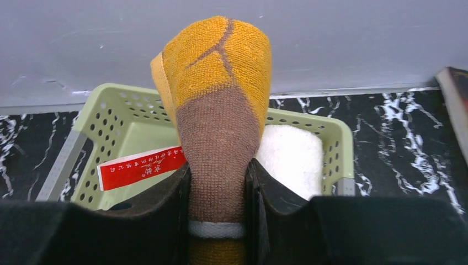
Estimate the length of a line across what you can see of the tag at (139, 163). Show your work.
Actual size ~ 1.4 cm
Edge pixels: (137, 154), (144, 179)
Size in pixels = sqrt((144 - 137)**2 + (179 - 154)**2) = 26 px
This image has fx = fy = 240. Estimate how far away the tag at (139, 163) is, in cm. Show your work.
Distance from the camera = focal length * actual size / size in pixels = 240 * 1.4 / 26 = 12.9 cm
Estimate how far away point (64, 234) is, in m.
0.04
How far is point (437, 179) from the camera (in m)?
0.32
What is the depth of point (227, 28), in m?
0.12
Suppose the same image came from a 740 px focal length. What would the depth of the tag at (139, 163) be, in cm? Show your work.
Distance from the camera = focal length * actual size / size in pixels = 740 * 1.4 / 26 = 39.8 cm
